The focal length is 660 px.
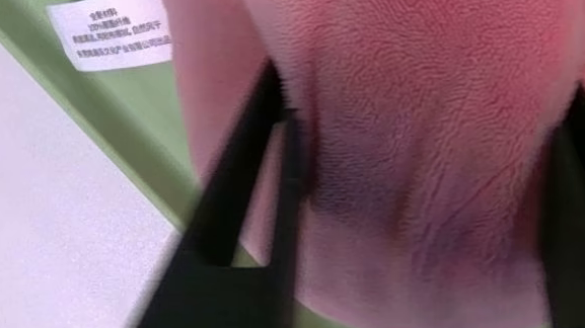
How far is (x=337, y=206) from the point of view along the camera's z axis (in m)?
0.099

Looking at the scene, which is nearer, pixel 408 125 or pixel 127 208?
pixel 408 125

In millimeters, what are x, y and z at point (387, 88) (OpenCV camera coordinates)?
(13, -10, 88)

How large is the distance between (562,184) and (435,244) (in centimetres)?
2.1

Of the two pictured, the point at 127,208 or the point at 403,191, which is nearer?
the point at 403,191

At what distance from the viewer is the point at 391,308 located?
10.7 cm

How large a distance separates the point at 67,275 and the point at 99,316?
0.016 metres

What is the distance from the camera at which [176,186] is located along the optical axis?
0.645 feet

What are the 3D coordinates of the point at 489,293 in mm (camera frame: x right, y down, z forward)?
(30, 19, 99)

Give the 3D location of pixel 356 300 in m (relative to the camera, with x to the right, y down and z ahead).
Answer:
(0.011, 0.022, 0.110)

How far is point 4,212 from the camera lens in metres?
0.211

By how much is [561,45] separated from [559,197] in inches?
0.80

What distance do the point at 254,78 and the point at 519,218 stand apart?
0.044m

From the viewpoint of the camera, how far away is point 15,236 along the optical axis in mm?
212

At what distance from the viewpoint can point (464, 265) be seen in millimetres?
96

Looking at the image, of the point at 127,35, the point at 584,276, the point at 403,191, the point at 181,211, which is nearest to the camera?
the point at 584,276

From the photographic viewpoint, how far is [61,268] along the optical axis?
0.212 m

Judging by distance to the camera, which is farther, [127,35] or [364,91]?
[127,35]

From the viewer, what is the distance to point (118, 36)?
17.4cm

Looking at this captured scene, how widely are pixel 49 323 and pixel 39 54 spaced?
0.084 metres

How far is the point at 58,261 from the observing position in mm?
212

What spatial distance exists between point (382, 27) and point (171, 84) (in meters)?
0.116

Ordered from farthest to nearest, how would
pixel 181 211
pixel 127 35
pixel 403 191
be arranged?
pixel 181 211 → pixel 127 35 → pixel 403 191
